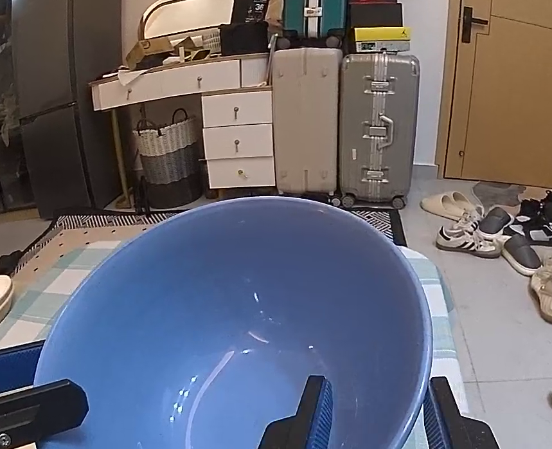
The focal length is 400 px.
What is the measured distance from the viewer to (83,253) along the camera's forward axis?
0.808 meters

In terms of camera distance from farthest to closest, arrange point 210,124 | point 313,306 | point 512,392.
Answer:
point 210,124
point 512,392
point 313,306

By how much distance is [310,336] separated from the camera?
0.633 feet

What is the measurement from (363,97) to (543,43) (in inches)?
53.75

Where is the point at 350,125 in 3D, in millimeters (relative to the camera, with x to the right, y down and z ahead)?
(359, -509, 1949)

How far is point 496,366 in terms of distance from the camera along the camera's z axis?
1010 mm

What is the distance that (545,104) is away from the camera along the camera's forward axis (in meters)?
2.115

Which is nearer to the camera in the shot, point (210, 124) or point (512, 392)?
point (512, 392)

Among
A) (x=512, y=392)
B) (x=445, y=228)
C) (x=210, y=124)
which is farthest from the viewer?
(x=210, y=124)

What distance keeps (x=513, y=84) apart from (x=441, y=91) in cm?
49.3

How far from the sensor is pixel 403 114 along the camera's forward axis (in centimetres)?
187.3

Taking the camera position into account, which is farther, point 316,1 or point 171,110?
point 171,110

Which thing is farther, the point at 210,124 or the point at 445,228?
the point at 210,124

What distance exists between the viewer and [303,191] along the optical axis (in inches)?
85.18

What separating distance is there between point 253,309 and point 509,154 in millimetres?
2702

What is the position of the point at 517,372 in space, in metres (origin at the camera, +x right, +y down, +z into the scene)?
(0.728, 0.442, 0.975)

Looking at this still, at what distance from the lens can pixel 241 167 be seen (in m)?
2.186

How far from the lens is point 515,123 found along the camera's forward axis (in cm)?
223.1

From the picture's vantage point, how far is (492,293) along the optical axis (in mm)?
1342

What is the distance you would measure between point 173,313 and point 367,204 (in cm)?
199.0

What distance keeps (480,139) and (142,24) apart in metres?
2.358

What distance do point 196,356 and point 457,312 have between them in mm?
1285

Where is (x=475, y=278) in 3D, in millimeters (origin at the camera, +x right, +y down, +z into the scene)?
(806, 206, 1440)
